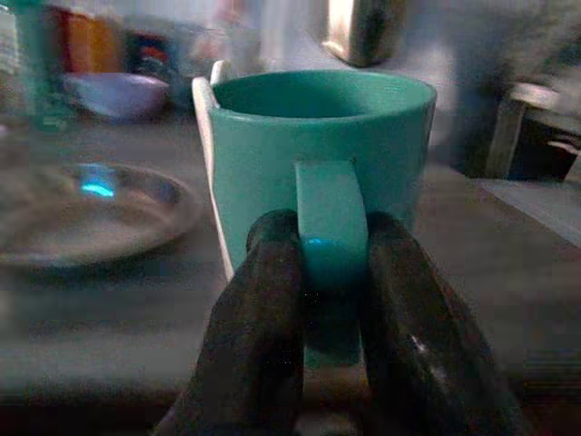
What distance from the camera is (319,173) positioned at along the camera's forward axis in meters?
0.086

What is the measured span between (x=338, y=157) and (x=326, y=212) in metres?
0.020

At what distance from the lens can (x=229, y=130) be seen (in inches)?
3.87

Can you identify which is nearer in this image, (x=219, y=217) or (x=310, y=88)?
(x=219, y=217)

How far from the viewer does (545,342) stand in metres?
0.231

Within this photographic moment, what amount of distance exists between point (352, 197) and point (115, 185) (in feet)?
0.990

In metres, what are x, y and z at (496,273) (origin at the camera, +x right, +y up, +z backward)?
(0.169, -0.049, -0.301)

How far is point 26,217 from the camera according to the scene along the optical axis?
280 mm

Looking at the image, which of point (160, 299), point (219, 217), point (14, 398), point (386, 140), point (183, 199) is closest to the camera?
point (386, 140)

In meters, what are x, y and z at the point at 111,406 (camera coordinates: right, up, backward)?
(-0.087, -0.094, -0.180)

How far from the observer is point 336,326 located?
0.082 metres

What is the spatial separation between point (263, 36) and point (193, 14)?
0.150m

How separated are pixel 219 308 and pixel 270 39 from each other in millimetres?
803

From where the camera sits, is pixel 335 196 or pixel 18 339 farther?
pixel 18 339

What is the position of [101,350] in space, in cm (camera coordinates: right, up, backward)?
(-9.8, -7.1, -19.1)

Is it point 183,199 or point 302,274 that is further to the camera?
point 183,199

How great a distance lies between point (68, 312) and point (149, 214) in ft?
0.377

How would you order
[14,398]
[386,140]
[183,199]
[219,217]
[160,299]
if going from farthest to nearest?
[183,199]
[160,299]
[14,398]
[219,217]
[386,140]

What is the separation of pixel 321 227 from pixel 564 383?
226 millimetres

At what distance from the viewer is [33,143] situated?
1.576 ft

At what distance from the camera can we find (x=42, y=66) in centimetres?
48.3

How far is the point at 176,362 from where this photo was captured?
0.619 feet

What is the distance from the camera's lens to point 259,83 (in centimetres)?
17.1
